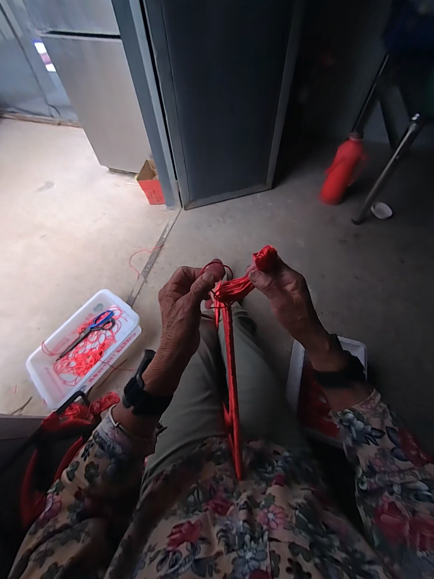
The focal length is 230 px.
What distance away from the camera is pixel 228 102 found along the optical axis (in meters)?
1.021

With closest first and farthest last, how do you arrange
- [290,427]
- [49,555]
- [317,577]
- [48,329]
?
[317,577], [49,555], [290,427], [48,329]

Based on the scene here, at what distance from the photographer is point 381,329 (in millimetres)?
908

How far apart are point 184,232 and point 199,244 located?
128 mm

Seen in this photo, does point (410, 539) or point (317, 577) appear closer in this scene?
point (317, 577)

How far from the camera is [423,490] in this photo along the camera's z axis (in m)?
0.240

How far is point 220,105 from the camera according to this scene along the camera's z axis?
102.0 centimetres

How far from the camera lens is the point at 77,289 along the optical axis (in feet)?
3.699

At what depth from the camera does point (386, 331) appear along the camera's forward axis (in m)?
0.912

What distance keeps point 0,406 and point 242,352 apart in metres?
1.086

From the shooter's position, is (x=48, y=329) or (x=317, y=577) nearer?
(x=317, y=577)

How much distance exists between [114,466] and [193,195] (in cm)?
127.9

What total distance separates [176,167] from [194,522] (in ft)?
4.100

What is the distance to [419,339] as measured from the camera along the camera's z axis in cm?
89.1

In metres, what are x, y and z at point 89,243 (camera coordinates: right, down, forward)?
(-0.729, -0.264, 1.286)

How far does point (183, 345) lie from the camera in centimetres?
27.5

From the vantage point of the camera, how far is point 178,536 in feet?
0.772

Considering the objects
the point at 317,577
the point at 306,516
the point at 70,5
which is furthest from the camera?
the point at 70,5

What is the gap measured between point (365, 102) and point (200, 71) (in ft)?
4.122

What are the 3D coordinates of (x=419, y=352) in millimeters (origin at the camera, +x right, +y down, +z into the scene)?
(796, 247, 883)

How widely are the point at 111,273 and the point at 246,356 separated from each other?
0.928m

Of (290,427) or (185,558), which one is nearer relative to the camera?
(185,558)

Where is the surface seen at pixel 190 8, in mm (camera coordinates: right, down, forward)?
(-87, -935, 749)
